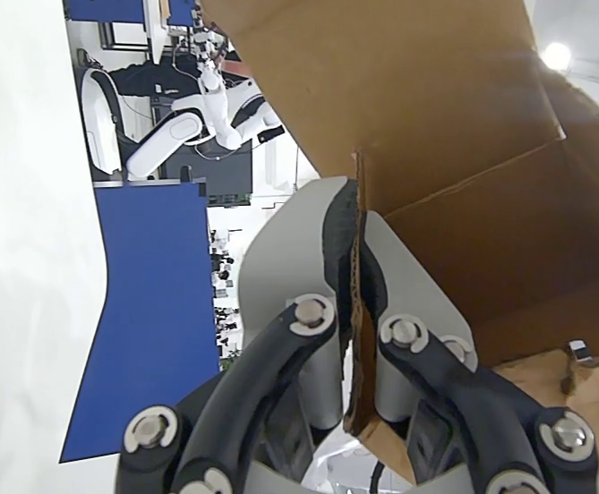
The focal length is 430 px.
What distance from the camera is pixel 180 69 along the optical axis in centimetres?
235.4

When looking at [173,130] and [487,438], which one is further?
[173,130]

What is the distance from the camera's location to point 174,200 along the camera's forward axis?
1.015 m

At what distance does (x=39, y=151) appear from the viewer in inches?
14.52

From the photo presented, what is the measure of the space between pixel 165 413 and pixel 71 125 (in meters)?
0.457

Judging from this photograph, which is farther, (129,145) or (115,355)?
(129,145)

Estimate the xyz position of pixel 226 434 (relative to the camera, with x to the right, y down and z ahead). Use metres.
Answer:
(-0.012, 0.030, 0.072)

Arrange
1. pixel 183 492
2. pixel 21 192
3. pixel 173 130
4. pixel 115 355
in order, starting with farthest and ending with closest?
pixel 173 130 → pixel 115 355 → pixel 21 192 → pixel 183 492

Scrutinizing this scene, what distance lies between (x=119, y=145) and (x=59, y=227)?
7.436ft

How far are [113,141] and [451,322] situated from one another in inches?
96.77

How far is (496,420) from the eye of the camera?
70mm

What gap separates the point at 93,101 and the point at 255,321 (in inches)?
93.74

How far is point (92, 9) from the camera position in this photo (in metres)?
2.453

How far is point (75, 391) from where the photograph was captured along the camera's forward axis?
1.397 ft

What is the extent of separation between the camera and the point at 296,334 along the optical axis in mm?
88

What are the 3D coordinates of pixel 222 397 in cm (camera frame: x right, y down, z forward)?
(-1.3, 2.6, 7.8)

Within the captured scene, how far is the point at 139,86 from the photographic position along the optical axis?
2.653m
